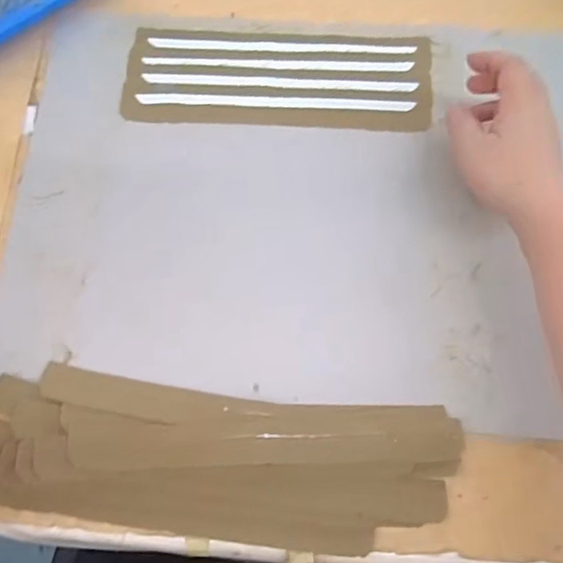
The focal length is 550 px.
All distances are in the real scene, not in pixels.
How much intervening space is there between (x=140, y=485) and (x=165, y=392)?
0.214ft

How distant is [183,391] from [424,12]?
16.65 inches

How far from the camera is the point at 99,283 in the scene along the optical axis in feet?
1.341

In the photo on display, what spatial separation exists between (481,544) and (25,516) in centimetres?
29.6

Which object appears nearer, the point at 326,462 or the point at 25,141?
the point at 326,462

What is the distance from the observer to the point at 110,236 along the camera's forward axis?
0.424 meters

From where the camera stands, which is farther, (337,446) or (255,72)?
(255,72)

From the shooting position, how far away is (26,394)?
0.355 m

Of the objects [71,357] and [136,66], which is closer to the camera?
[71,357]

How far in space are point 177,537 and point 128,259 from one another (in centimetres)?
20.8

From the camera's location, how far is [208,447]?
1.160ft

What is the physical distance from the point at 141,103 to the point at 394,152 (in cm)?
21.6

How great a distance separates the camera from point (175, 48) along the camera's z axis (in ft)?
1.647

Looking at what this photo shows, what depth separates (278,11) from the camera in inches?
21.14

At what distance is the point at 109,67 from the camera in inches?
19.10

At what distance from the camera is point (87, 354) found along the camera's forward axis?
383 millimetres

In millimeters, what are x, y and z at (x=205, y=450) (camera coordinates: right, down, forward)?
(-51, 112, 353)

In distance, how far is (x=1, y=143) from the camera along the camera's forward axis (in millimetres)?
445

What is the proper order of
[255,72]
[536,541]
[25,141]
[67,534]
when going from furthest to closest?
1. [255,72]
2. [25,141]
3. [536,541]
4. [67,534]

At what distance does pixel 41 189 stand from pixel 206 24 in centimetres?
22.0

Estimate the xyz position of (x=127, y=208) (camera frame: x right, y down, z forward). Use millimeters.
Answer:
(-125, -58, 434)

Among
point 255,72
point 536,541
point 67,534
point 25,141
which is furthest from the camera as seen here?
point 255,72

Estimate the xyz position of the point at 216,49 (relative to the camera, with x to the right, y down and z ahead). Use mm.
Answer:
(-61, -207, 508)
